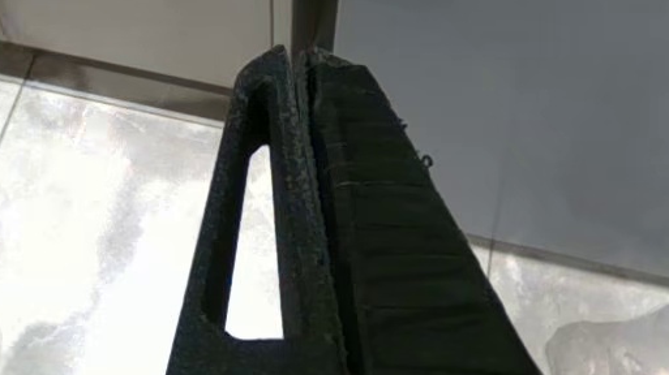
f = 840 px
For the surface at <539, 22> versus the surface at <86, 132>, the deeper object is the surface at <86, 132>.
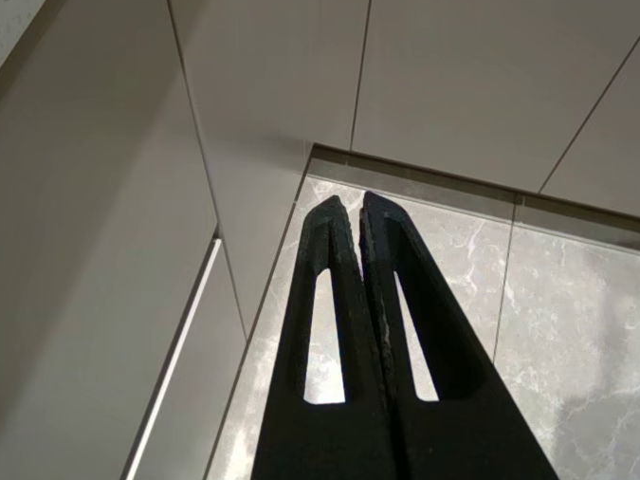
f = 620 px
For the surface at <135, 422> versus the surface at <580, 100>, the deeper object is the surface at <580, 100>.
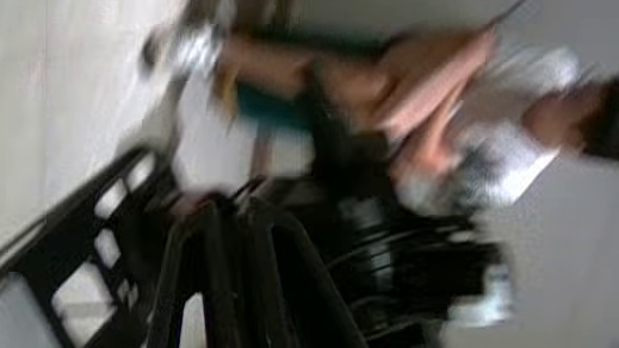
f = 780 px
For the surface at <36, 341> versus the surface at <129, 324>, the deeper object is the surface at <129, 324>.
